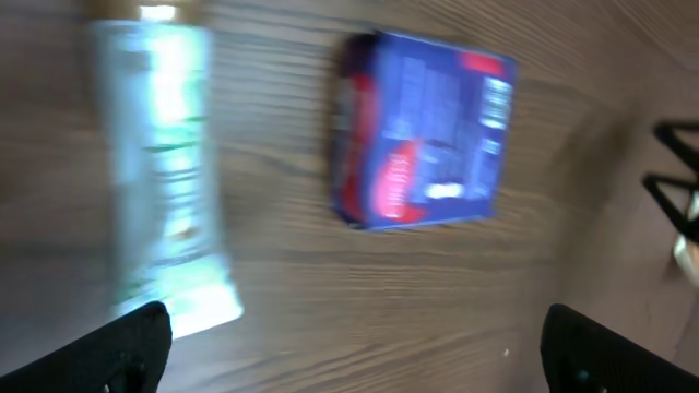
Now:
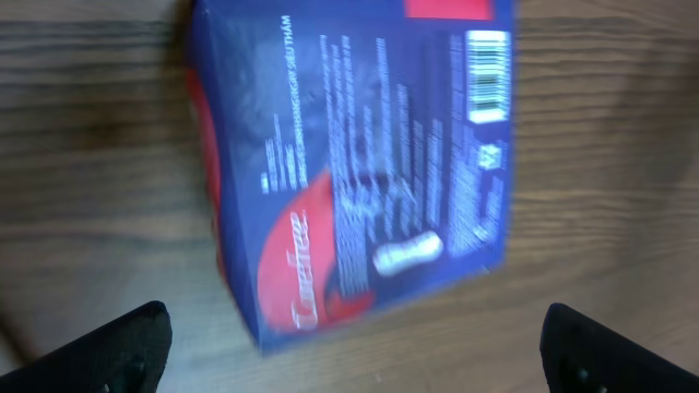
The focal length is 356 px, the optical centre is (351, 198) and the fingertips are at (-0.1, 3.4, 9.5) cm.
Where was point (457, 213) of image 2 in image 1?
[473, 176]
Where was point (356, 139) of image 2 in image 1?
[432, 122]
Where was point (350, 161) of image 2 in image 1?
[428, 132]
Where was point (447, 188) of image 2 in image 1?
[470, 159]
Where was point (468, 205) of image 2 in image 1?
[478, 172]
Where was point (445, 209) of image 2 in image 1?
[467, 171]
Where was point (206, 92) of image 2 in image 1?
[377, 86]
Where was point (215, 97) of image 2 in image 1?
[382, 89]
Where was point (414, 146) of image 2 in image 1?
[458, 133]
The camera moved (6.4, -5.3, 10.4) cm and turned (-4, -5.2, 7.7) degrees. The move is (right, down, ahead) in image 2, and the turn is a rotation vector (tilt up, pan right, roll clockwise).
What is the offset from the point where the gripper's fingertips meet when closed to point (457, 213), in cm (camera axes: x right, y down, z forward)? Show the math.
Match in image 1: (473, 176)
Lens distortion: small
Corrected for the turn = (473, 176) rotated by (4, 5.2, -7.7) degrees = (506, 131)
Shift in y = 131 − 213 = -82 px
Pixels from centre = 131 − 198 = -67 px
Depth = (focal length × move down − pixels from centre × move ahead) ÷ shift = (356 × (-5.3) − (-67) × 10.4) ÷ (-82) = (-1886.8 − (-696.8)) ÷ (-82) = -1190 ÷ (-82) = 14.5 cm
Right of the camera = (x − centre x) × depth ÷ focal length = (457 − 351) × 14.5 ÷ 356 = 4.3 cm
Down from the camera = (y − centre y) × depth ÷ focal length = (213 − 198) × 14.5 ÷ 356 = 0.6 cm
Offset = (right, down, depth) − fingertips = (4.3, 0.6, 14.5) − (-0.1, 3.4, 9.5) = (4.4, -2.8, 5.0) cm
Between the fingers? no
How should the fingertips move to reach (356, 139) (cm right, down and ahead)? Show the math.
Match in image 1: (432, 122)
Lens distortion: small
Corrected for the turn = (432, 122) rotated by (4, 5.2, -7.7) degrees = (455, 81)
Shift in x = 455 − 356 = 99 px
Pixels from centre = 455 − 351 = 104 px
Depth = (focal length × move right − pixels from centre × move ahead) ÷ shift = (356 × 6.4 − 104 × 10.4) ÷ 99 = (2278.4 − 1081.6) ÷ 99 = 1196.8 ÷ 99 = 12.1 cm
Right of the camera = (x − centre x) × depth ÷ focal length = (356 − 351) × 12.1 ÷ 356 = 0.2 cm
Down from the camera = (y − centre y) × depth ÷ focal length = (139 − 198) × 12.1 ÷ 356 = -2.0 cm
Offset = (right, down, depth) − fingertips = (0.2, -2.0, 12.1) − (-0.1, 3.4, 9.5) = (0.3, -5.4, 2.6) cm
Between the fingers? no
